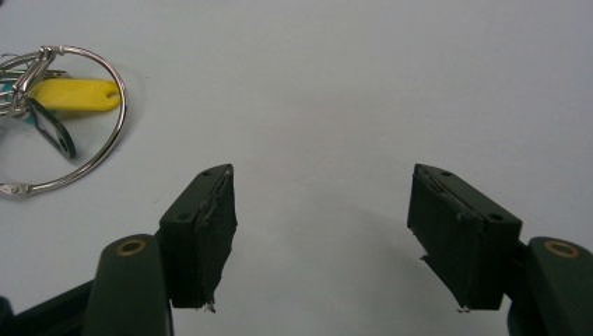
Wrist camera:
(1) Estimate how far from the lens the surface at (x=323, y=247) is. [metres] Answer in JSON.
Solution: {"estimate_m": 0.123}
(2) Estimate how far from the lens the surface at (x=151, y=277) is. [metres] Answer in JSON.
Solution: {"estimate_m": 0.056}
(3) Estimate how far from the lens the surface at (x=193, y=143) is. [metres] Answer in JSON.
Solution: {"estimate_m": 0.154}
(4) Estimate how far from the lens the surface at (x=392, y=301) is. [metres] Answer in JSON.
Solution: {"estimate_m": 0.111}
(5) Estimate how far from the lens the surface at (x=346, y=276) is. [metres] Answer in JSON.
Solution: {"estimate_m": 0.117}
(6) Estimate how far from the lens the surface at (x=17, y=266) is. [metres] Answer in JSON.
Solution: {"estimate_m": 0.133}
